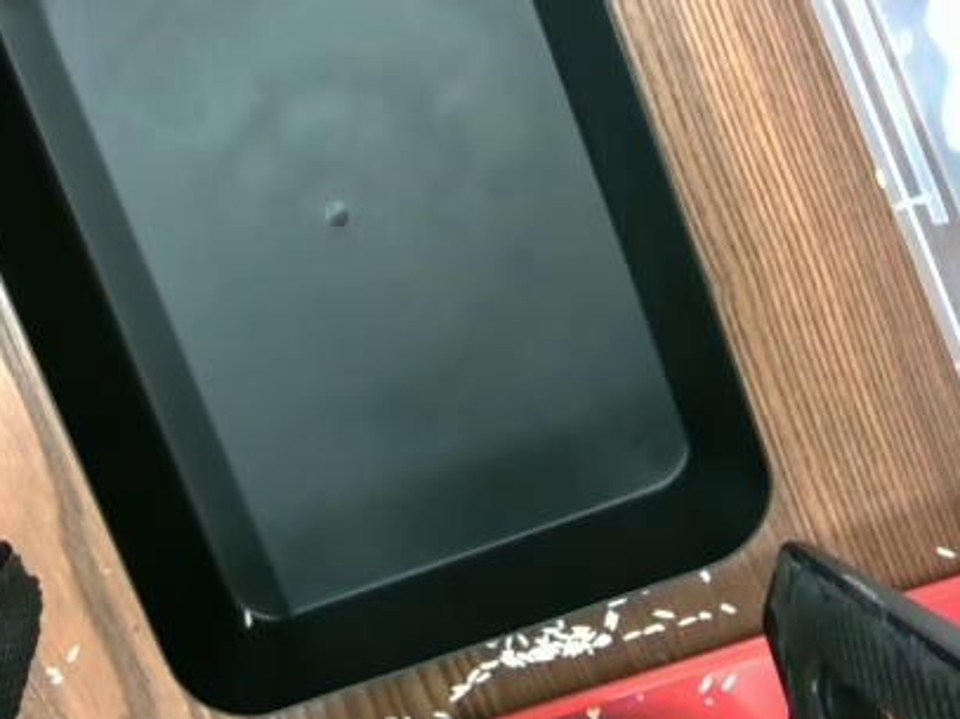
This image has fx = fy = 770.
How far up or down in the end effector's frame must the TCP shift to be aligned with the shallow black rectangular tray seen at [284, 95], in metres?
0.025 metres up.
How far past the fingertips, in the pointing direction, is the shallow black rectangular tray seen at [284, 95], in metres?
0.188 metres.
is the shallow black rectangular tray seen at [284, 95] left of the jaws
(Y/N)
Y.
